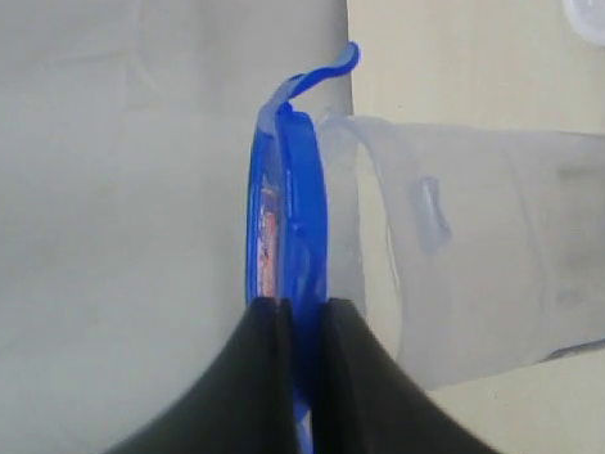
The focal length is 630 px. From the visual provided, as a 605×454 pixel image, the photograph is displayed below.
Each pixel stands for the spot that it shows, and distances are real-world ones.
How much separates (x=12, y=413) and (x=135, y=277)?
0.12m

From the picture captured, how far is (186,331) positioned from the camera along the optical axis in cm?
48.1

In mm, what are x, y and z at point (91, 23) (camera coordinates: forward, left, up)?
(468, 155, 150)

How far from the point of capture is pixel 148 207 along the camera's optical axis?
476 mm

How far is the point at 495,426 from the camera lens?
0.39 meters

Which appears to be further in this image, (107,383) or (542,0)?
(107,383)

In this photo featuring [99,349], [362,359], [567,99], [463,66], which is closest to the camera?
[362,359]

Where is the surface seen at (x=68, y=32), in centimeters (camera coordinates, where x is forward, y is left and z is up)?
(46.2, 17.0, 14.1)

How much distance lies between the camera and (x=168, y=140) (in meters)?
0.48

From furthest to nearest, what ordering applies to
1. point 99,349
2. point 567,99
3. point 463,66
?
point 99,349 > point 463,66 > point 567,99

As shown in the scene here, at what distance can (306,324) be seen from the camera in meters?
0.12

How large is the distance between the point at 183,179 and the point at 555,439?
307 millimetres

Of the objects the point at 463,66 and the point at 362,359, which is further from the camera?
the point at 463,66

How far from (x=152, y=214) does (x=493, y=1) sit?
278 mm

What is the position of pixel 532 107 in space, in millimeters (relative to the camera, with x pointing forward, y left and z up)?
(336, -123, 64)

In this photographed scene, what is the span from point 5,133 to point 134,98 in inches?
3.59

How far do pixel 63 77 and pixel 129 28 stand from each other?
0.06 metres

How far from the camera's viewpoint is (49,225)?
0.45 meters

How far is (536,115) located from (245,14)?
26.9 centimetres

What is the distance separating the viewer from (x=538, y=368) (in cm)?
35.1

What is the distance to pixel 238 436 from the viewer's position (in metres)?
0.07

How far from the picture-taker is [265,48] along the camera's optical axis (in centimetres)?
51.3

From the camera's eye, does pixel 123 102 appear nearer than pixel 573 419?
No
